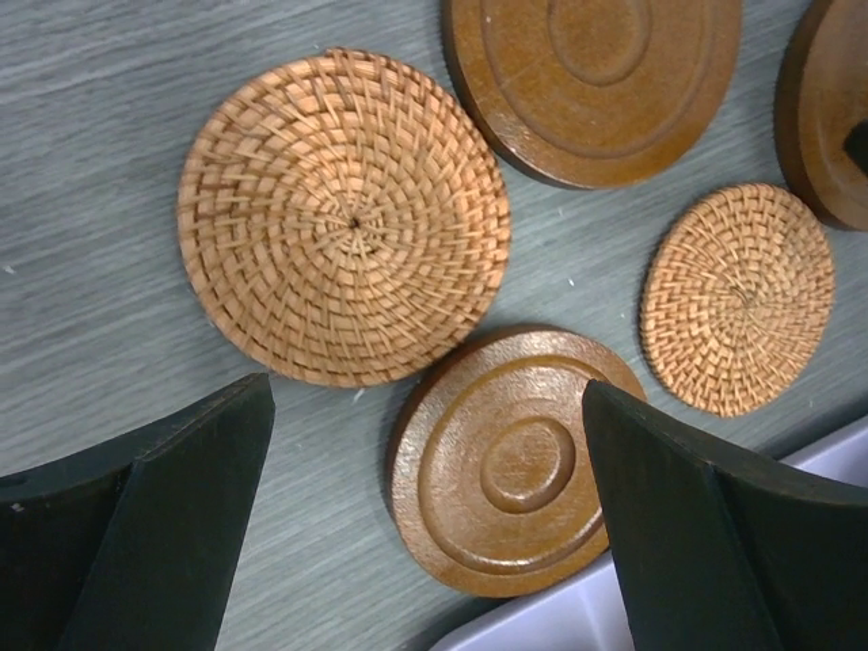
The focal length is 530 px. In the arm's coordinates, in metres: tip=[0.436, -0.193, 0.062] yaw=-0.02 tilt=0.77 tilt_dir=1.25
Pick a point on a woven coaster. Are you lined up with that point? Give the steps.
Woven coaster: at (739, 290)
Going straight down, the gripper lands at: (398, 360)
Error right in the picture ≈ 0.145 m
Error up in the picture ≈ 0.024 m
Picture right, in the arm's axes = (cos(yaw), sin(yaw)) = (cos(-0.02), sin(-0.02)) = (1.000, -0.020)
Picture up, in the arm's axes = (-sin(yaw), cos(yaw)) = (0.020, 1.000)
Move = error right × picture right + error up × picture up = 0.145 × (1.000, -0.020) + 0.024 × (0.020, 1.000) = (0.145, 0.021) m
Target = tip + move = (0.436, -0.193) + (0.145, 0.021) = (0.581, -0.172) m
Distance to move = √(0.145² + 0.021²) = 0.147 m
Lined up (within 0.02 m)? 0.147 ≥ 0.02, so no
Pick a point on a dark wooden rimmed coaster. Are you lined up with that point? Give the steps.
Dark wooden rimmed coaster: at (495, 505)
Going straight down, the gripper lands at: (398, 360)
Error right in the picture ≈ 0.038 m
Error up in the picture ≈ -0.058 m
Picture right, in the arm's axes = (cos(yaw), sin(yaw)) = (cos(-0.02), sin(-0.02)) = (1.000, -0.020)
Picture up, in the arm's axes = (-sin(yaw), cos(yaw)) = (0.020, 1.000)
Move = error right × picture right + error up × picture up = 0.038 × (1.000, -0.020) + (-0.058) × (0.020, 1.000) = (0.037, -0.059) m
Target = tip + move = (0.436, -0.193) + (0.037, -0.059) = (0.473, -0.252) m
Distance to move = √(0.037² + (-0.059)²) = 0.070 m
Lined up (within 0.02 m)? 0.070 ≥ 0.02, so no
